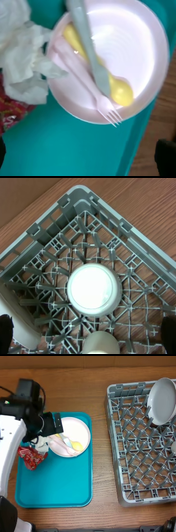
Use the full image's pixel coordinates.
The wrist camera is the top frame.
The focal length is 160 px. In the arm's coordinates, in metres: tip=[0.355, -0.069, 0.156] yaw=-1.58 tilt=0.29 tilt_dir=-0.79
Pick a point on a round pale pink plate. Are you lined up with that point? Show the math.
Round pale pink plate: at (129, 44)
Where the gripper would land: (60, 87)
Offset right in the image ≈ 0.106 m
Offset up in the image ≈ 0.062 m
Image right, in the arm's axes = (cos(yaw), sin(yaw)) = (cos(-1.58), sin(-1.58)) = (-0.009, -1.000)
Image up, in the arm's axes = (-sin(yaw), cos(yaw)) = (1.000, -0.009)
Move = offset right × image right + offset up × image up = 0.106 × (-0.009, -1.000) + 0.062 × (1.000, -0.009) = (0.061, -0.107) m
New position = tip + move = (0.355, -0.069) + (0.061, -0.107) = (0.416, -0.176) m
Distance to move = √(0.061² + (-0.107)²) = 0.123 m
Lined up (within 0.02 m)? 0.123 ≥ 0.02, so no
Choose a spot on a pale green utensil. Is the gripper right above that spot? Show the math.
Pale green utensil: at (90, 53)
Where the gripper would land: (60, 87)
Offset right in the image ≈ 0.042 m
Offset up in the image ≈ 0.047 m
Image right, in the arm's axes = (cos(yaw), sin(yaw)) = (cos(-1.58), sin(-1.58)) = (-0.009, -1.000)
Image up, in the arm's axes = (-sin(yaw), cos(yaw)) = (1.000, -0.009)
Move = offset right × image right + offset up × image up = 0.042 × (-0.009, -1.000) + 0.047 × (1.000, -0.009) = (0.047, -0.042) m
New position = tip + move = (0.355, -0.069) + (0.047, -0.042) = (0.402, -0.111) m
Distance to move = √(0.047² + (-0.042)²) = 0.063 m
Lined up (within 0.02 m)? 0.063 ≥ 0.02, so no
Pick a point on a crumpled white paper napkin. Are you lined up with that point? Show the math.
Crumpled white paper napkin: at (16, 53)
Where the gripper would land: (60, 87)
Offset right in the image ≈ -0.050 m
Offset up in the image ≈ 0.049 m
Image right, in the arm's axes = (cos(yaw), sin(yaw)) = (cos(-1.58), sin(-1.58)) = (-0.009, -1.000)
Image up, in the arm's axes = (-sin(yaw), cos(yaw)) = (1.000, -0.009)
Move = offset right × image right + offset up × image up = -0.050 × (-0.009, -1.000) + 0.049 × (1.000, -0.009) = (0.049, 0.050) m
New position = tip + move = (0.355, -0.069) + (0.049, 0.050) = (0.404, -0.019) m
Distance to move = √(0.049² + 0.050²) = 0.070 m
Lined up (within 0.02 m)? 0.070 ≥ 0.02, so no
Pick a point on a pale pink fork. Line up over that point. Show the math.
Pale pink fork: at (102, 103)
Where the gripper would land: (60, 87)
Offset right in the image ≈ 0.066 m
Offset up in the image ≈ -0.028 m
Image right, in the arm's axes = (cos(yaw), sin(yaw)) = (cos(-1.58), sin(-1.58)) = (-0.009, -1.000)
Image up, in the arm's axes = (-sin(yaw), cos(yaw)) = (1.000, -0.009)
Move = offset right × image right + offset up × image up = 0.066 × (-0.009, -1.000) + (-0.028) × (1.000, -0.009) = (-0.029, -0.066) m
New position = tip + move = (0.355, -0.069) + (-0.029, -0.066) = (0.326, -0.135) m
Distance to move = √((-0.029)² + (-0.066)²) = 0.072 m
Lined up already (within 0.02 m)? 0.072 ≥ 0.02, so no
